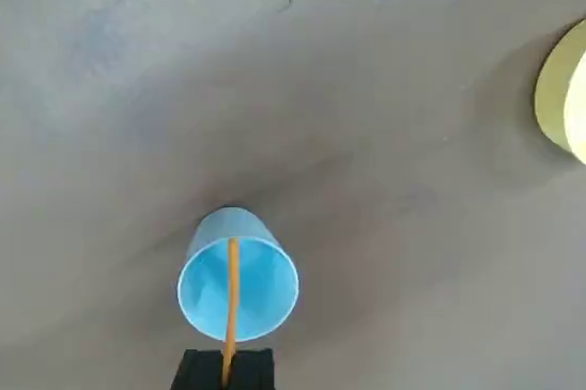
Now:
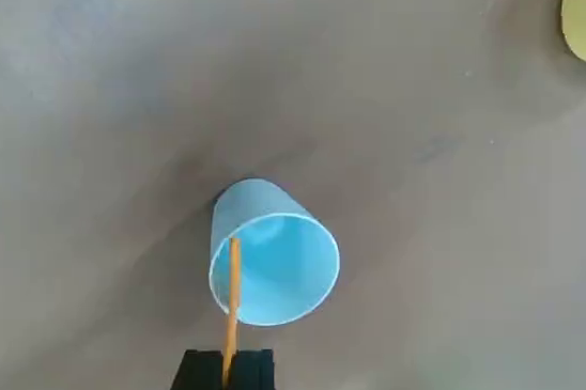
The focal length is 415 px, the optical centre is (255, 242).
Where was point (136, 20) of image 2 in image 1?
[148, 58]
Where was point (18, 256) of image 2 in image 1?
[15, 246]
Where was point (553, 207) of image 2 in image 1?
[522, 274]
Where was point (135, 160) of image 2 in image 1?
[131, 177]
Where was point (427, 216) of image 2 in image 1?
[397, 265]
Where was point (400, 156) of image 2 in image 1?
[376, 206]
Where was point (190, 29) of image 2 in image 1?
[195, 71]
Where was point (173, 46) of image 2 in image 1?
[178, 83]
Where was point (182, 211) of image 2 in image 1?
[168, 227]
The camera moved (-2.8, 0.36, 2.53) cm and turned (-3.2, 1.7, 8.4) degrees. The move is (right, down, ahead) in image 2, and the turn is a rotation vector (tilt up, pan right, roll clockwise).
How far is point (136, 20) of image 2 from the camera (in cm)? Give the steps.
Match in image 1: (148, 58)
Lens distortion: small
With the camera's turn undone = (148, 58) rotated by (3.2, -1.7, -8.4) degrees = (103, 47)
Shift in x = 103 - 136 = -33 px
Pixels from centre = 103 - 255 = -152 px
Depth = (focal length * move right - pixels from centre * move ahead) / shift = (415 * (-2.8) - (-152) * 2.53) / (-33) = (-1162 - (-384.56)) / (-33) = -777.44 / (-33) = 23.6 cm
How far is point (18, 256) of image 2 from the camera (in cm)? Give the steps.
Match in image 1: (15, 246)
Lens distortion: small
With the camera's turn undone = (15, 246) rotated by (3.2, -1.7, -8.4) degrees = (0, 259)
Shift in x = 0 - 18 = -18 px
Pixels from centre = 0 - 255 = -255 px
Depth = (focal length * move right - pixels from centre * move ahead) / shift = (415 * (-2.8) - (-255) * 2.53) / (-18) = (-1162 - (-645.15)) / (-18) = -516.85 / (-18) = 28.7 cm
